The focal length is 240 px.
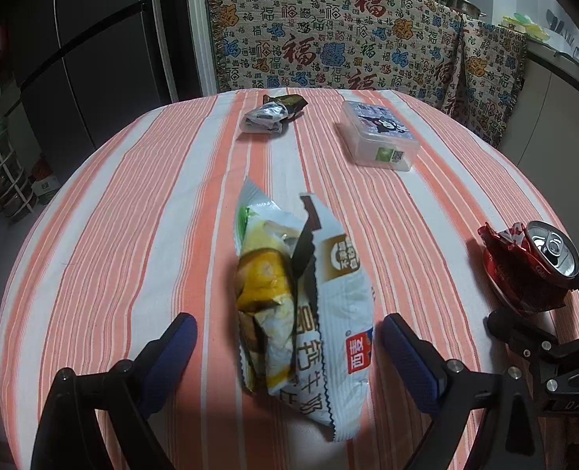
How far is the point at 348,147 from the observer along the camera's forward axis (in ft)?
0.696

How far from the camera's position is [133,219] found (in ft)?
0.522

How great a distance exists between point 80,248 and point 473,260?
0.300 m

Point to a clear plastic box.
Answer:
[380, 136]

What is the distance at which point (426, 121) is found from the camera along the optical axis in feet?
0.893

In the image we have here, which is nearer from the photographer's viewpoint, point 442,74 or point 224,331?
point 224,331

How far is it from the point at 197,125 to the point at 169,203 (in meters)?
0.144

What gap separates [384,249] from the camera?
0.138m

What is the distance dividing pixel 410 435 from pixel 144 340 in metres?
0.142

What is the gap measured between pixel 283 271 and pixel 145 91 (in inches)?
36.03

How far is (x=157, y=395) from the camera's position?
6.2 cm

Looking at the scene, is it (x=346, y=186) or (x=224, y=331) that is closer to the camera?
(x=224, y=331)

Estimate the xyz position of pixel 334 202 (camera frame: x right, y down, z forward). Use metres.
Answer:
(0.031, -0.023, 0.164)

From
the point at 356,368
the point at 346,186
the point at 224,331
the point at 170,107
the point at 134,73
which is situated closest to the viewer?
the point at 356,368

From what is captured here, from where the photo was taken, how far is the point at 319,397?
0.227ft

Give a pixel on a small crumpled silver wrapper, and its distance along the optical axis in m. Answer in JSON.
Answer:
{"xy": [270, 113], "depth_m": 0.204}

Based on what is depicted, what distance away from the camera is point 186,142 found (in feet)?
0.756

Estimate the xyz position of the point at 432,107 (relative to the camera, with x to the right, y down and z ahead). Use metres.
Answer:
(0.241, -0.220, 0.314)

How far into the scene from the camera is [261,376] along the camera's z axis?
0.276ft
